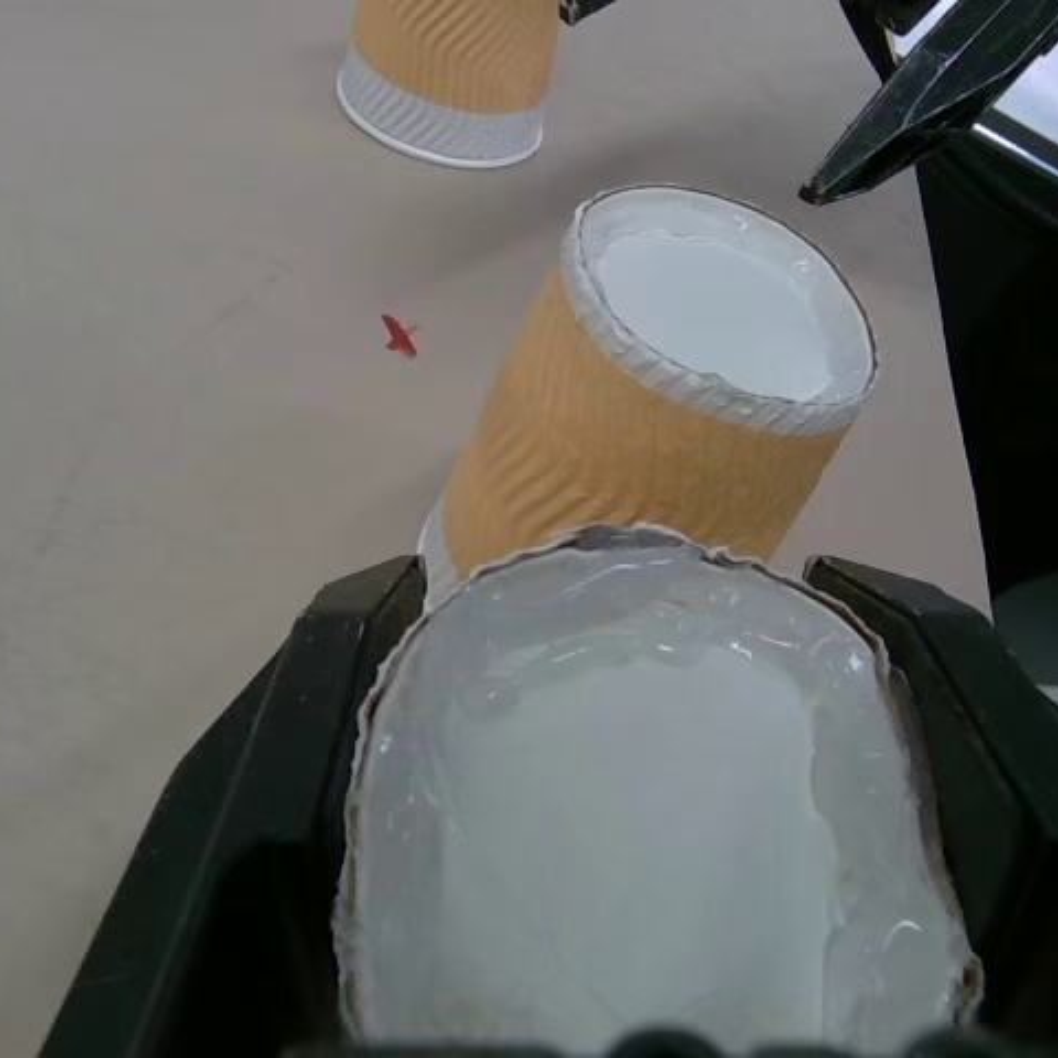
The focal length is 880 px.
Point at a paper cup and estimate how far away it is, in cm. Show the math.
Position in the image: (444, 78)
Opposite edges: (338, 83), (545, 83)
Size in pixels = 545 − 338 = 207 px
Real size ≈ 6.7 cm
Distance = focal length × real size / size in pixels = 880 × 6.7 / 207 = 28.5 cm
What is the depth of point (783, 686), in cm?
7.6
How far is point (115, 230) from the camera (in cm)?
21.6
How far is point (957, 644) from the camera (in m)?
0.073
